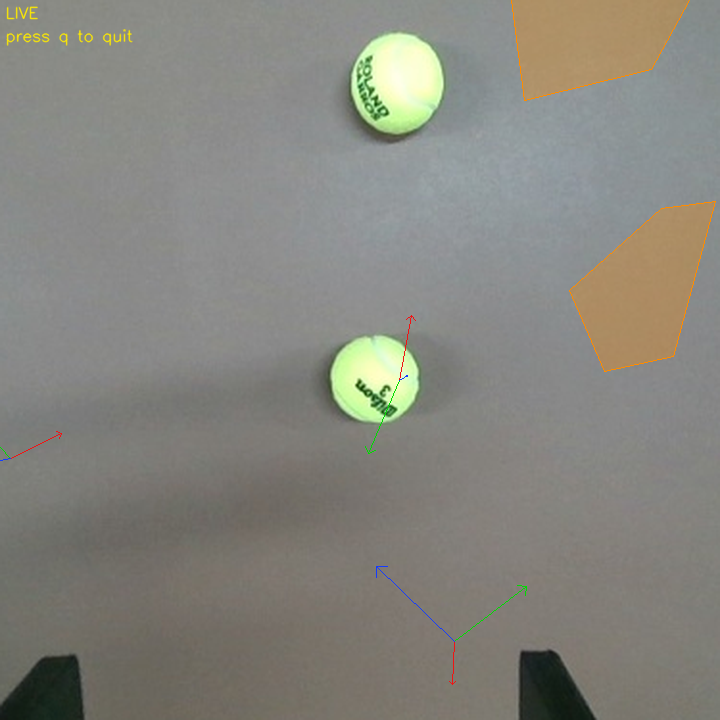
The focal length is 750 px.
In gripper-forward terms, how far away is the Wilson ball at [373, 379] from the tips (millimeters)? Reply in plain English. The approach-axis offset between the TCP and the Wilson ball at [373, 379] is 399 mm.
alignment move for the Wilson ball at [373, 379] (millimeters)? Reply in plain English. In its own frame, the gripper should go toward the Wilson ball at [373, 379] by 32 mm to the right and 25 mm up.
